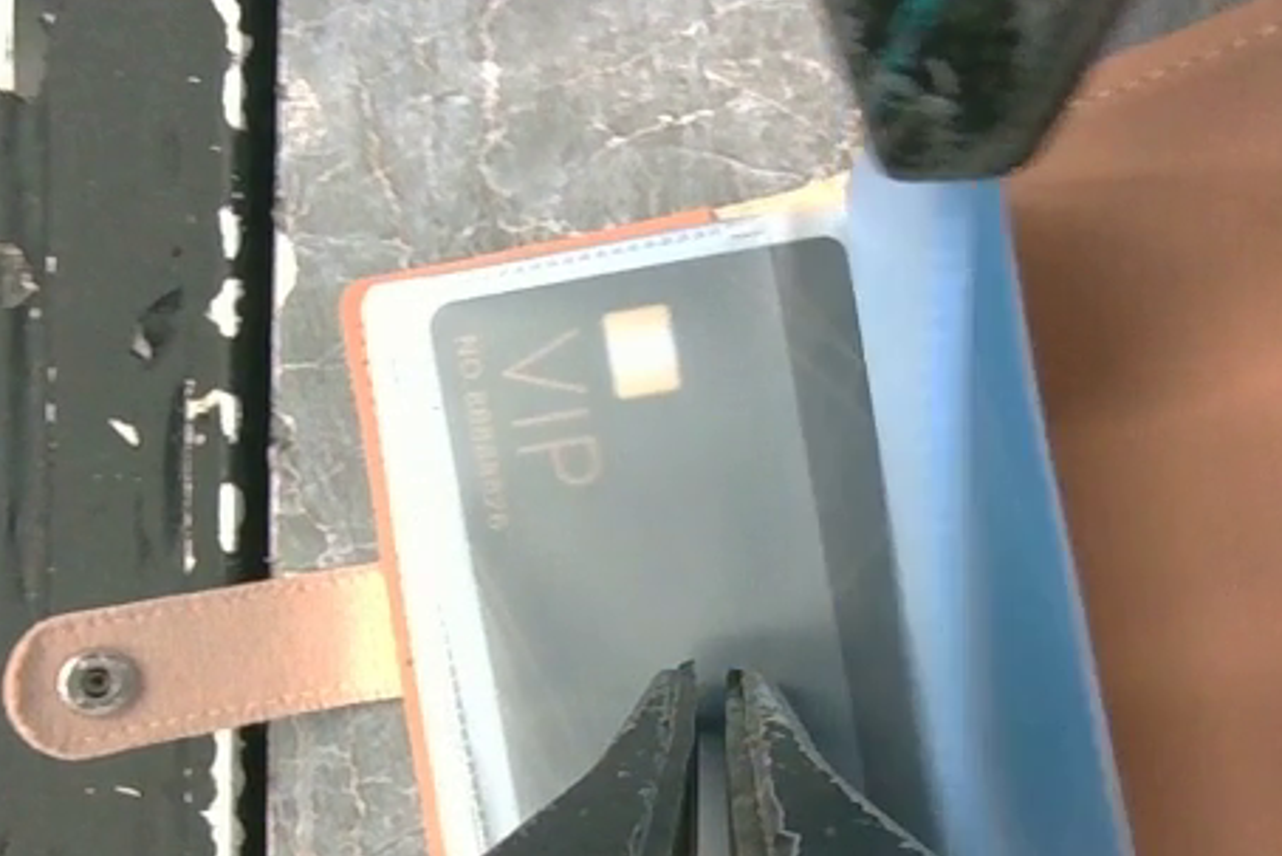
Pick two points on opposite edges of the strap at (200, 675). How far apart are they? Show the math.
Physical size ~ 2.1 cm
Endpoints: (187, 595), (210, 729)
Apparent size = sqrt((210 - 187)**2 + (729 - 595)**2) = 136 px
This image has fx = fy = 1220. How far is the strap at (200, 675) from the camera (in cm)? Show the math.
Distance = focal length * physical size / apparent size = 1220 * 2.1 / 136 = 18.8 cm
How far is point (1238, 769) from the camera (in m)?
0.12
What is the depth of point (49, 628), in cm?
17.6
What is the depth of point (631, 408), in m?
0.15
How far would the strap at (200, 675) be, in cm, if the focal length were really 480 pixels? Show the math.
Distance = focal length * physical size / apparent size = 480 * 2.1 / 136 = 7.4 cm
